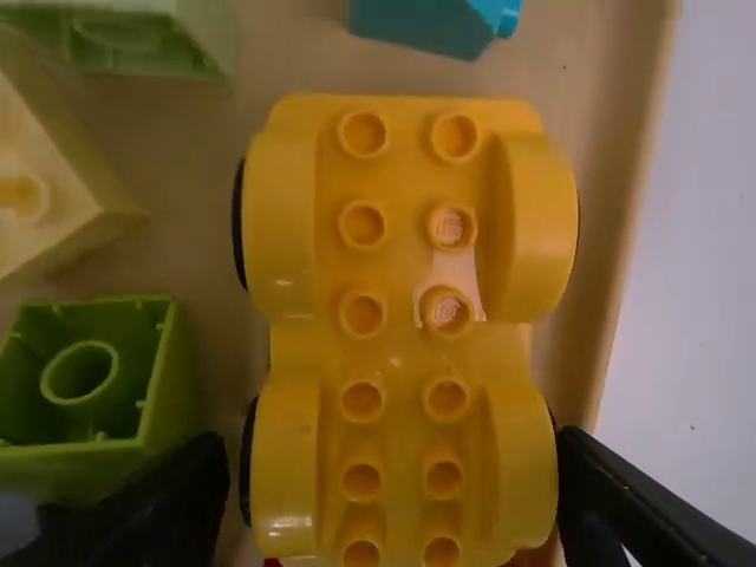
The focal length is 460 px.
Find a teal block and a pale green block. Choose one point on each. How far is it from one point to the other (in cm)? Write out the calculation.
Teal block: pixel (412, 24), depth ≈ 9.5 cm
Pale green block: pixel (130, 36), depth ≈ 8.1 cm
Offset across the image ≈ 5.2 cm
Depth offset = 9.5 − 8.1 = 1.4 cm
Total distance = √(offset across the image² + depth offset²) = √(5.2² + 1.4²) = 5.4 cm
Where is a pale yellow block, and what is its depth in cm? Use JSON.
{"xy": [52, 200], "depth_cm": 8.1}
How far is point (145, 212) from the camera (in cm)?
10.2
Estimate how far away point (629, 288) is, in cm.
11.5
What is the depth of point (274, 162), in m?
0.07
